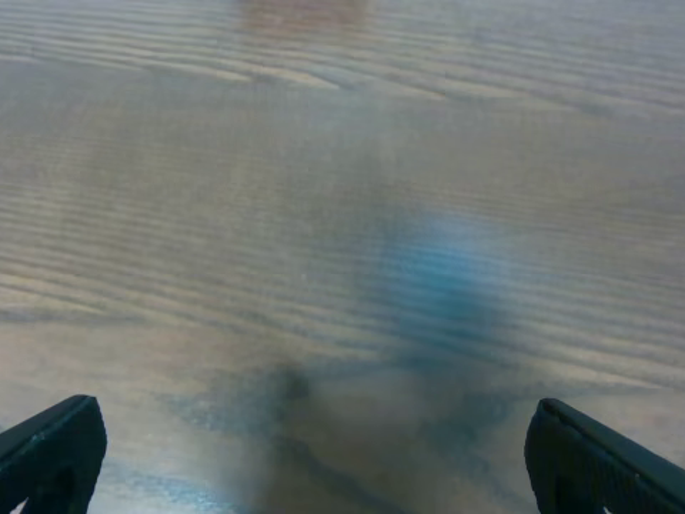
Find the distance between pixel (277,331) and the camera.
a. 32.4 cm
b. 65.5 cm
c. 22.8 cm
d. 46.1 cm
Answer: c. 22.8 cm
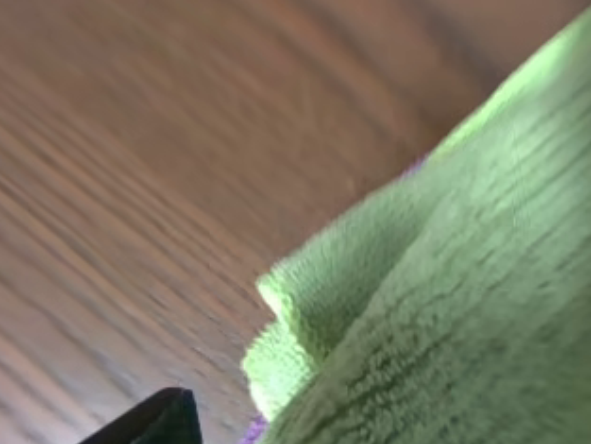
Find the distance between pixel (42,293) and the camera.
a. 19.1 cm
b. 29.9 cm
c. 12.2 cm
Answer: a. 19.1 cm
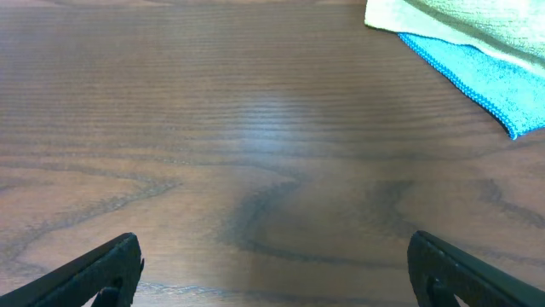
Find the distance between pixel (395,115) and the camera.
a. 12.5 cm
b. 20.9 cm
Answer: b. 20.9 cm
